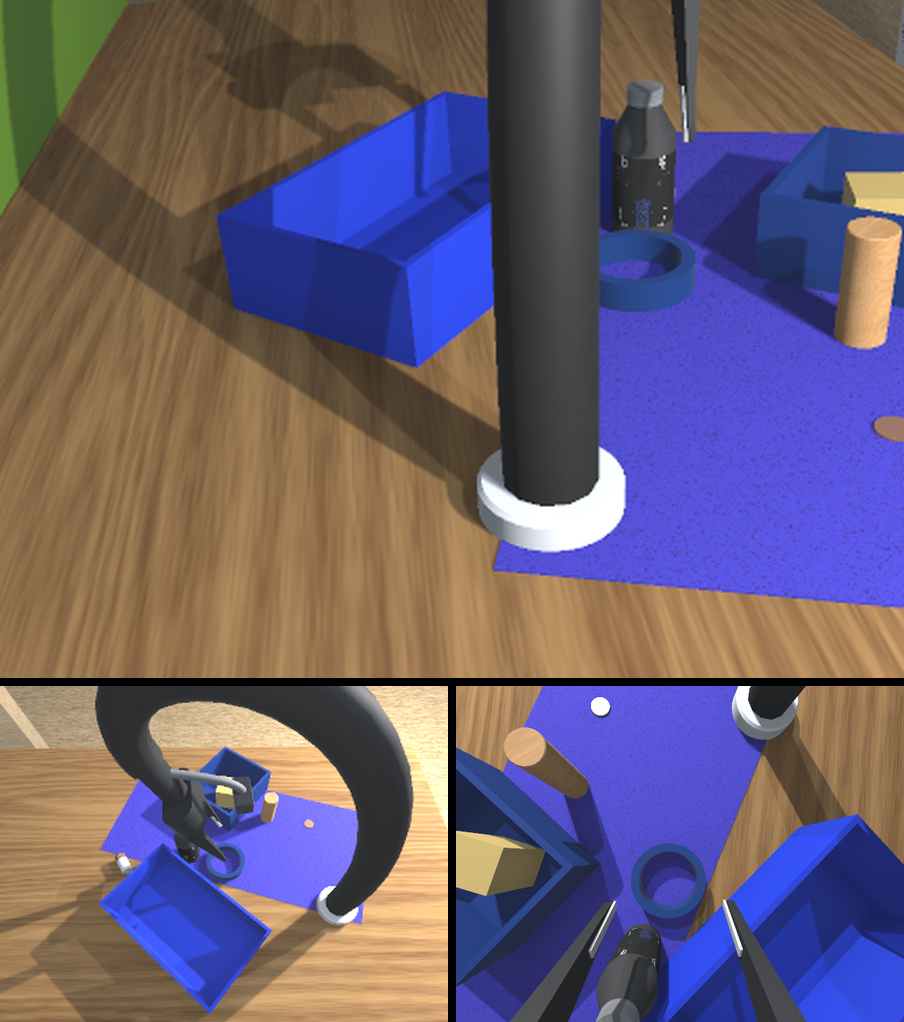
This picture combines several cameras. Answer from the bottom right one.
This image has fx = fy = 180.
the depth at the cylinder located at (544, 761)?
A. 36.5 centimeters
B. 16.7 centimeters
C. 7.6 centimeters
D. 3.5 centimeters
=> B.
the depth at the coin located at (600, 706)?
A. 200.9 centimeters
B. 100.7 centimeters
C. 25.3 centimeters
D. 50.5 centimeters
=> C.
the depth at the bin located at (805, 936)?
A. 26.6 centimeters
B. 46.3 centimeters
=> A.
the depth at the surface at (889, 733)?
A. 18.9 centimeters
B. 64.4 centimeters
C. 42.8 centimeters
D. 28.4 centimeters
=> D.
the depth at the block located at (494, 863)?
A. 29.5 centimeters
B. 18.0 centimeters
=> B.
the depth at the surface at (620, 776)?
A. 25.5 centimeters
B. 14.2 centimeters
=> A.
